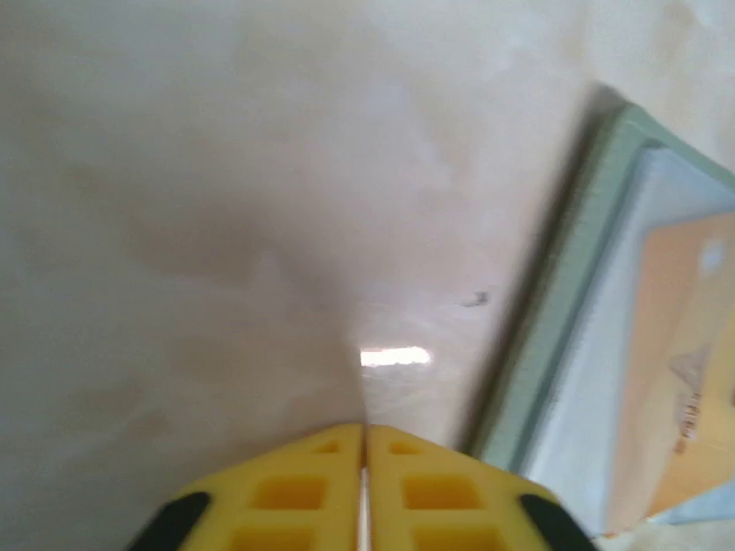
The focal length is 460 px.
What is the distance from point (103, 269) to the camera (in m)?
0.07

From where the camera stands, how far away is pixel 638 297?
0.358 ft

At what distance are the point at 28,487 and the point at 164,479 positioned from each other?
19 mm

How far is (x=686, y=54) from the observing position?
101mm

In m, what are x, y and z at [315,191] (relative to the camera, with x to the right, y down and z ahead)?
(-0.009, -0.014, 0.074)

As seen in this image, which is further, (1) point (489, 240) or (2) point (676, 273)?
(2) point (676, 273)

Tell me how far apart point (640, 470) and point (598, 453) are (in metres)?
0.02

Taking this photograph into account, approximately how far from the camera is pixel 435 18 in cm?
7.5

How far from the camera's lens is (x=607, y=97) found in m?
0.10

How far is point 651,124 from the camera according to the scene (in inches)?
3.84

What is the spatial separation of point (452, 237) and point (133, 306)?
57 millimetres

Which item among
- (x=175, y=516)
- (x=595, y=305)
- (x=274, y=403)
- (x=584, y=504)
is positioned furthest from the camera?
(x=584, y=504)

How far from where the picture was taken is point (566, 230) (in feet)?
0.32

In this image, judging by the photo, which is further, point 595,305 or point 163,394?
point 595,305

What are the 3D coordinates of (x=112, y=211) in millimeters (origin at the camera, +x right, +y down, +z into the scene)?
(-36, -9, 63)

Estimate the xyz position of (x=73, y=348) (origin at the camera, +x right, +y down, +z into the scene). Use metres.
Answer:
(-0.043, 0.011, 0.066)

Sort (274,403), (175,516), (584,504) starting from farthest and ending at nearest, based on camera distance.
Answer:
(584,504) → (274,403) → (175,516)

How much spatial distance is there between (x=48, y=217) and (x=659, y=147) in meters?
0.12

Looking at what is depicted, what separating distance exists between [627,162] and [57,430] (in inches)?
4.54

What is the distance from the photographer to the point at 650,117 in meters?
0.10

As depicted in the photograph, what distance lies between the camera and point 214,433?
79 mm
